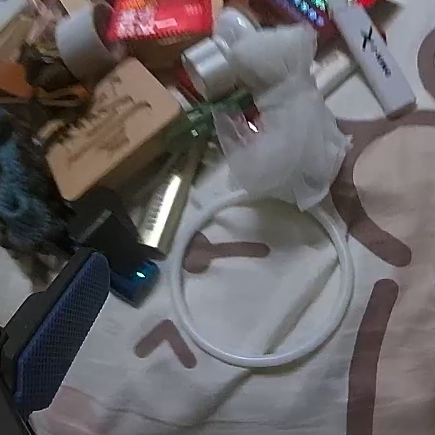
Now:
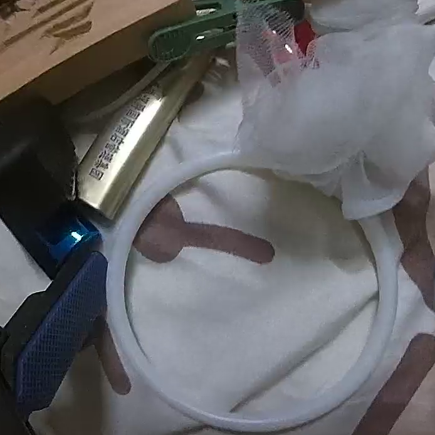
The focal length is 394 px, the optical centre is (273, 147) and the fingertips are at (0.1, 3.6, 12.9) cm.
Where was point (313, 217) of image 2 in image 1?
[290, 223]
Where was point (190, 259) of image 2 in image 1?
[218, 266]
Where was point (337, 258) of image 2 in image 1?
[310, 243]
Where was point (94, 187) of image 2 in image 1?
[150, 236]
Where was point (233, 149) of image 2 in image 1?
[228, 194]
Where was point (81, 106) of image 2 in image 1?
[132, 188]
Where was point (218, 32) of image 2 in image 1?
[205, 127]
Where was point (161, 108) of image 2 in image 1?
[181, 180]
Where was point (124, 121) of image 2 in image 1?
[159, 193]
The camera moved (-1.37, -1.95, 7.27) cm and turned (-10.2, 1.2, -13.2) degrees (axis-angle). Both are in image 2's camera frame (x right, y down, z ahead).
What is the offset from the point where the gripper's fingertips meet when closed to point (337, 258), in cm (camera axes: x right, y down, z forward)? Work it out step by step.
Same point in image 1: (310, 243)
Lens distortion: small
With the camera's turn undone = (310, 243) rotated by (10.2, -1.2, 13.2) degrees = (287, 176)
Parallax in y = 176 - 258 = -82 px
Pixels from centre = 176 - 147 = 29 px
Depth = (focal length * move down - pixels from centre * move ahead) / parallax = (394 * (-1.95) - 29 * 7.27) / (-82) = (-768.3 - 210.83) / (-82) = -979.13 / (-82) = 11.9 cm
Right of the camera ≈ 2.0 cm
Down from the camera ≈ 3.5 cm
From the fingertips = (right, down, depth) - fingertips = (2.0, 3.5, 11.9) - (0.1, 3.6, 12.9) = (1.9, -0.1, -1.0) cm
Between the fingers? yes
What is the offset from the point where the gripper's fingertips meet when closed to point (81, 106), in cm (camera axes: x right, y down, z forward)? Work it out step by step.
Same point in image 1: (132, 188)
Lens distortion: too large to triangulate
Estimated depth ≈ 12.7 cm
Right of the camera ≈ -6.8 cm
Down from the camera ≈ -1.5 cm
From the fingertips = (right, down, depth) - fingertips = (-6.8, -1.5, 12.7) - (0.1, 3.6, 12.9) = (-6.9, -5.1, -0.2) cm
Between the fingers? no
